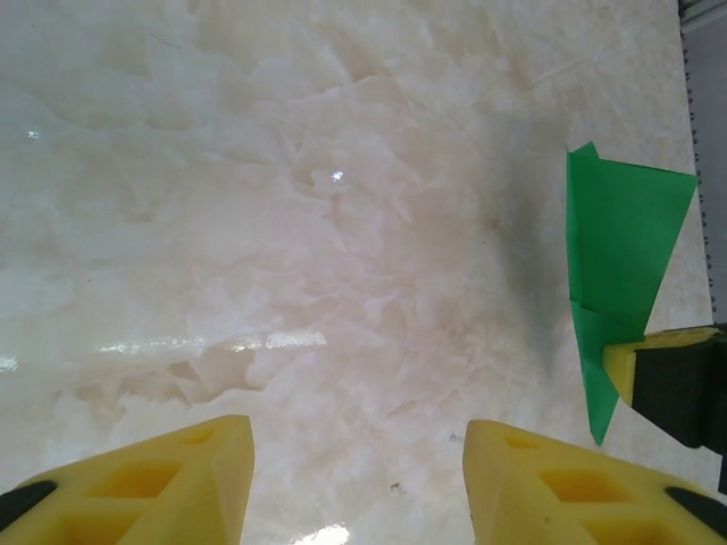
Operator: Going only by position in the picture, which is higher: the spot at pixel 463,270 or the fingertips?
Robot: The spot at pixel 463,270 is higher in the picture.
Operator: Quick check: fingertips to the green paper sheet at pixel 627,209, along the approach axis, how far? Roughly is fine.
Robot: Counting only the direction the gripper points, the green paper sheet at pixel 627,209 is ahead of the jaw tips by 18 cm.
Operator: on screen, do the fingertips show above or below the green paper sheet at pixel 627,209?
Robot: In the shot, the fingertips are below the green paper sheet at pixel 627,209.
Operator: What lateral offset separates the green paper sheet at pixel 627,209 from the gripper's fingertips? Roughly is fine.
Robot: In the left-right direction, the green paper sheet at pixel 627,209 is displaced from the claw by 16 cm to the right.
